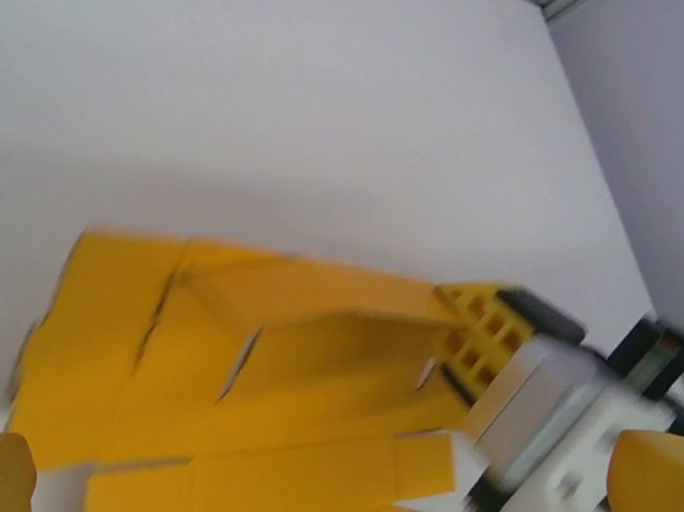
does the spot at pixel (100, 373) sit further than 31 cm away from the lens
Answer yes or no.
No
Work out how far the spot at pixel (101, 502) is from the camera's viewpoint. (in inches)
8.3 in
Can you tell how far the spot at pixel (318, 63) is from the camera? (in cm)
43.1 cm
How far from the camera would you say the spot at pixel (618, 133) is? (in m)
0.769 m
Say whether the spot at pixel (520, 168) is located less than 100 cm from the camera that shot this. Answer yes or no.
Yes
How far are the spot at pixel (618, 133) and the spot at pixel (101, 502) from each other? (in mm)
760 mm
